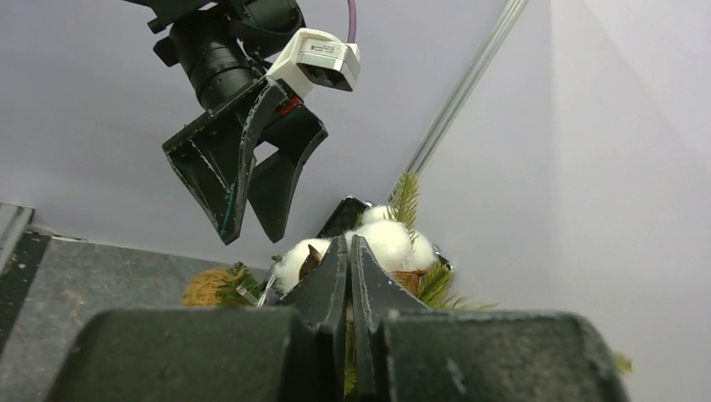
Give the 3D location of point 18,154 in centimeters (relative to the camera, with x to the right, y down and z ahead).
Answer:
(-55.4, -7.9, 59.2)

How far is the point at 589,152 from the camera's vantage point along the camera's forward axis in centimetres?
65.0

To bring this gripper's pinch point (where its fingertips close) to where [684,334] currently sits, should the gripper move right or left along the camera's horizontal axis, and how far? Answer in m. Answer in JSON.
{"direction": "right", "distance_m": 0.459}

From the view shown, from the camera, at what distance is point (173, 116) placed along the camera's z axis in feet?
2.170

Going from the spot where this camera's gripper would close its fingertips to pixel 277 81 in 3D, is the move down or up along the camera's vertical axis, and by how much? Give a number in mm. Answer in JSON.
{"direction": "up", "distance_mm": 112}

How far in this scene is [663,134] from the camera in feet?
1.878

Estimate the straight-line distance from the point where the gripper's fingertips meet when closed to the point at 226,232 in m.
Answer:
0.149

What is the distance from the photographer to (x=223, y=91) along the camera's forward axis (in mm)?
299

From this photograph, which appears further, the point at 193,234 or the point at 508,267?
the point at 193,234

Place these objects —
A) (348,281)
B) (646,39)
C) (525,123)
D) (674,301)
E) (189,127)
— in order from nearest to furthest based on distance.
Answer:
(348,281)
(189,127)
(674,301)
(646,39)
(525,123)

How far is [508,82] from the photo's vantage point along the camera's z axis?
2.679 ft

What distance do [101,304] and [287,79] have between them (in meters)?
0.483

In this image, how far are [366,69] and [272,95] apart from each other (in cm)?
56.3

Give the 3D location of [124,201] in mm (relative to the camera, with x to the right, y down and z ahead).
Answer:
(-445, -2, 698)

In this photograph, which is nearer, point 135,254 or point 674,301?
point 674,301

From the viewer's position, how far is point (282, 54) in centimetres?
28.4

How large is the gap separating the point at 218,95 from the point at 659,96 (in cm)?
68.4

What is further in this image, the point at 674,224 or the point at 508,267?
the point at 508,267

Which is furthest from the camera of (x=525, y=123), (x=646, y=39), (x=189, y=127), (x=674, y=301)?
(x=525, y=123)

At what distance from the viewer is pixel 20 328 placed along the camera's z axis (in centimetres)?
45.4

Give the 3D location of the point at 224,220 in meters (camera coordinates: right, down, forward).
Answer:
(-0.096, 0.013, 0.267)

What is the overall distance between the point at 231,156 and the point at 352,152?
0.608 m

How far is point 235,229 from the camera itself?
26.7cm

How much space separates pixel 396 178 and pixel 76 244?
698 mm

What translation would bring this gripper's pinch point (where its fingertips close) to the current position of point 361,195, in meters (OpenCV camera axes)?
(0.022, -0.035, 0.795)

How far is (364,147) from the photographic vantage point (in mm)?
875

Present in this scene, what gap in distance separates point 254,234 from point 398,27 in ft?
1.842
